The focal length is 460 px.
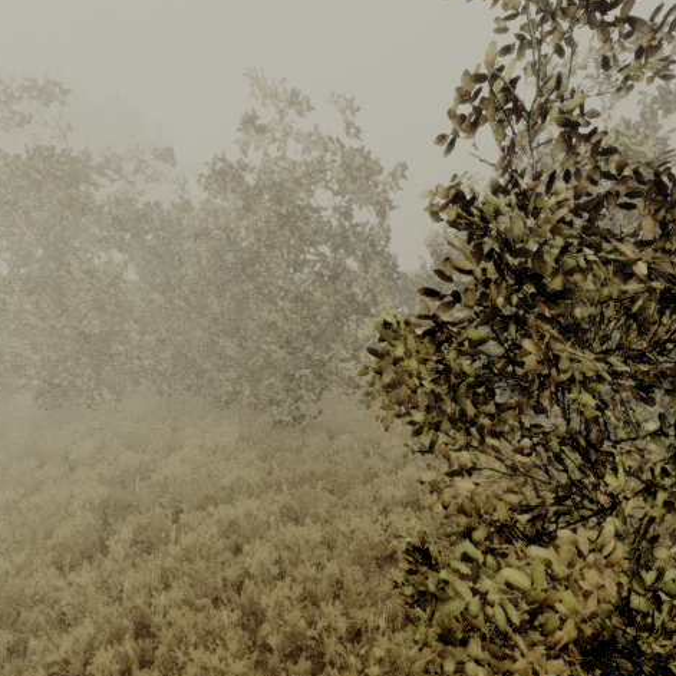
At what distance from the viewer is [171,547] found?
585cm

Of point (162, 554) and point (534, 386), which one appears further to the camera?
point (162, 554)

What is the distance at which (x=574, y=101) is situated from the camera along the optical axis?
5.79 ft

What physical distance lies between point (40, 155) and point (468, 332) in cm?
991

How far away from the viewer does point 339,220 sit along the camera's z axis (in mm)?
8815

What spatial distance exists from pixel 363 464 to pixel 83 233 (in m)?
8.18

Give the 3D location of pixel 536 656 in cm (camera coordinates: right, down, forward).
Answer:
(34, 55, 75)

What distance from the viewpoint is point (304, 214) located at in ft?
28.4

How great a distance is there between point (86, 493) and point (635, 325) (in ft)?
28.8

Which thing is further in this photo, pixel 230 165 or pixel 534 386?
pixel 230 165

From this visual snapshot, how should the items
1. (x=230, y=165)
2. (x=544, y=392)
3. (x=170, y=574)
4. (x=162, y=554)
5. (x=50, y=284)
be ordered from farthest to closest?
(x=50, y=284) > (x=230, y=165) > (x=162, y=554) > (x=170, y=574) > (x=544, y=392)

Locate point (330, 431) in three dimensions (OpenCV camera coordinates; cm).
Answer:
(-15, 225, 1091)

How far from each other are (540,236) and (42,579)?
23.1 feet

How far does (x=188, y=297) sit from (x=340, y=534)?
7.75 m

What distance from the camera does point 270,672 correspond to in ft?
15.1

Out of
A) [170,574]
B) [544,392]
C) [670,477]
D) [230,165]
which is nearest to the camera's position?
[670,477]

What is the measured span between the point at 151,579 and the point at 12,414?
8604 millimetres

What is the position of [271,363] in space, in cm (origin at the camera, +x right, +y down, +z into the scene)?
(-153, 63, 1089)

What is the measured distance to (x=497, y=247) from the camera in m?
1.44

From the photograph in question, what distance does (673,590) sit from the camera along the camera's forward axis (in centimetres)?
89

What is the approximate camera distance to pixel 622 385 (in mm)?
2244

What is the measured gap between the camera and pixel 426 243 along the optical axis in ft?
34.4
